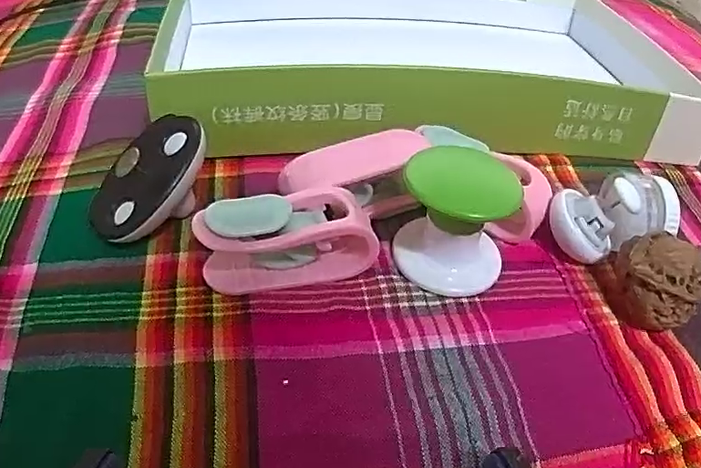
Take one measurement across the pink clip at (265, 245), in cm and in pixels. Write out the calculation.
Actual span ≈ 4.6 cm
Opposite edges: (209, 256), (371, 225)
Span in the image = √((371 − 209)² + (256 − 225)²) = 165 px
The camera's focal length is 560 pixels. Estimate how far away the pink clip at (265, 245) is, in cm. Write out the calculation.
Depth = focal length × actual span / span in the image = 560 × 4.6 / 165 = 15.6 cm
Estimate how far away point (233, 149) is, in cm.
19.2
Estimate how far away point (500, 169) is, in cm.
14.8
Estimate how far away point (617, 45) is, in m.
0.252
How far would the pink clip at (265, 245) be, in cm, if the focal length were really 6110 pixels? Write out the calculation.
Depth = focal length × actual span / span in the image = 6110 × 4.6 / 165 = 170.3 cm
